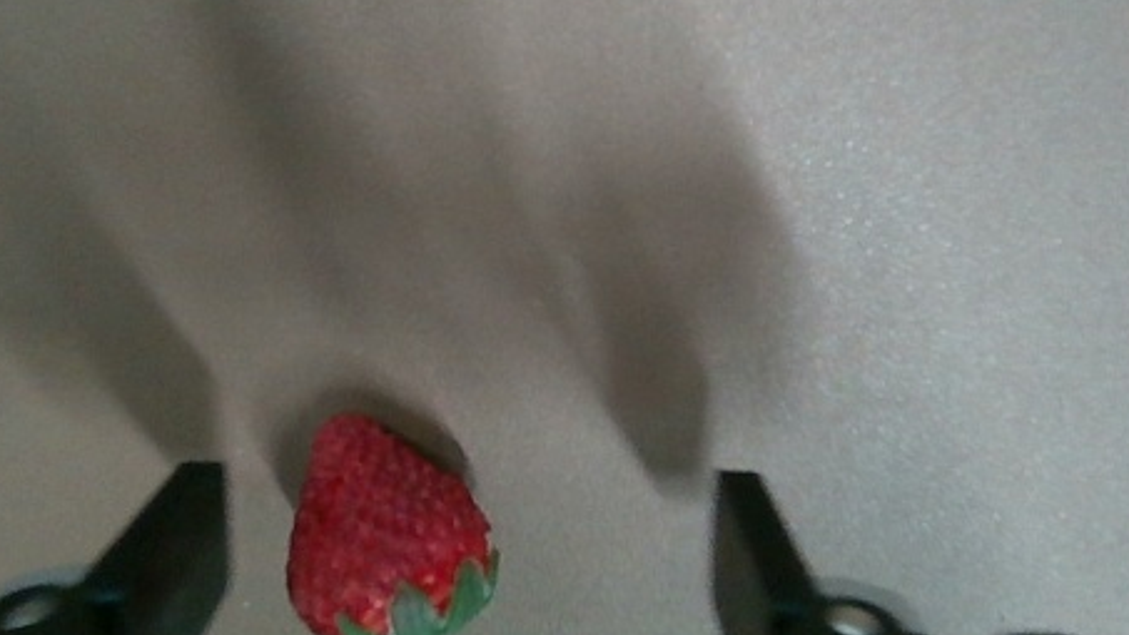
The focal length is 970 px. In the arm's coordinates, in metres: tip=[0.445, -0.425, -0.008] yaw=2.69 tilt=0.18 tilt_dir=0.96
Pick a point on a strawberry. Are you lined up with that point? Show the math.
Strawberry: at (392, 556)
Going straight down, the gripper lands at: (470, 539)
Offset right in the image ≈ -0.008 m
Offset up in the image ≈ 0.015 m
Image right, in the arm's axes = (cos(yaw), sin(yaw)) = (cos(2.69), sin(2.69)) = (-0.900, 0.436)
Image up, in the arm's axes = (-sin(yaw), cos(yaw)) = (-0.436, -0.900)
Move = offset right · image right + offset up · image up = -0.008 · (-0.900, 0.436) + 0.015 · (-0.436, -0.900) = (0.001, -0.017) m
Goal = tip + move = (0.445, -0.425) + (0.001, -0.017) = (0.446, -0.442) m
Length of the move = √(0.001² + (-0.017)²) = 0.017 m
Lined up (within 0.02 m)? 0.017 < 0.02, so yes
